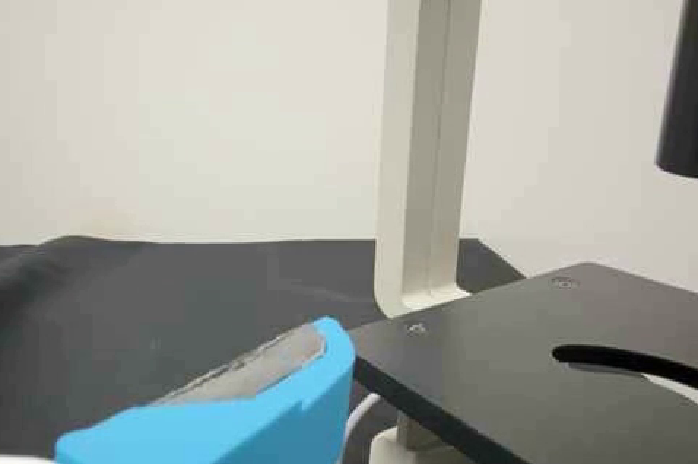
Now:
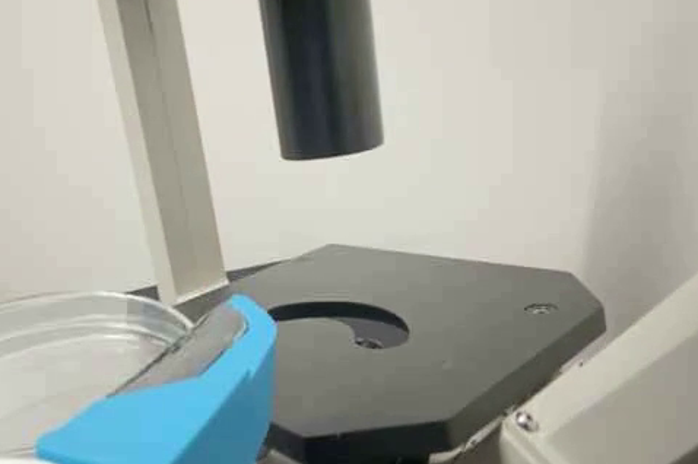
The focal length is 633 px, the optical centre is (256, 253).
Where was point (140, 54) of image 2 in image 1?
[433, 1]
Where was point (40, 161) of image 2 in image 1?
[186, 97]
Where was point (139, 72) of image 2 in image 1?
[426, 22]
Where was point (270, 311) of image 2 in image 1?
[555, 349]
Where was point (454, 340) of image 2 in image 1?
out of view
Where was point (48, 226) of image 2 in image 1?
[182, 167]
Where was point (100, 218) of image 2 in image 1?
[235, 166]
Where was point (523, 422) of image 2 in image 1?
out of view
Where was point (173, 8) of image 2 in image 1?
out of view
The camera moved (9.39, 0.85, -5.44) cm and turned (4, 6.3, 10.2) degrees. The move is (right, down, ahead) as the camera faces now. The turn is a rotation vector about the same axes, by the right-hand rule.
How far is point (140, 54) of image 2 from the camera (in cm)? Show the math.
Same point in image 1: (433, 1)
Lens distortion: small
Corrected for the turn = (433, 1) rotated by (-4, -6.3, -10.2) degrees = (316, 35)
Disparity in x = 316 − 140 = 176 px
Pixels from centre = 316 − 256 = 60 px
Depth = (focal length × move right − pixels from centre × move ahead) ÷ disparity = (633 × 9.39 − 60 × (-5.44)) ÷ 176 = (5943.87 − (-326.4)) ÷ 176 = 6270.27 ÷ 176 = 35.6 cm
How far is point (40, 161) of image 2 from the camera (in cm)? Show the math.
Same point in image 1: (186, 97)
Lens distortion: small
Corrected for the turn = (186, 97) rotated by (-4, -6.3, -10.2) degrees = (93, 161)
Disparity in x = 93 − 40 = 53 px
Pixels from centre = 93 − 256 = -163 px
Depth = (focal length × move right − pixels from centre × move ahead) ÷ disparity = (633 × 9.39 − (-163) × (-5.44)) ÷ 53 = (5943.87 − 886.72) ÷ 53 = 5057.15 ÷ 53 = 95.4 cm
